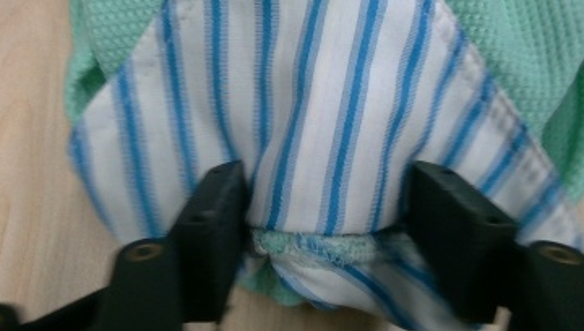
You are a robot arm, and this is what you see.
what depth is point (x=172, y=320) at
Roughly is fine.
0.05 meters

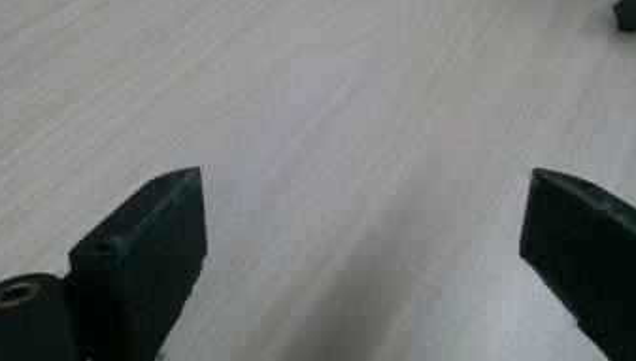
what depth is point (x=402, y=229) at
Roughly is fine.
0.16 meters

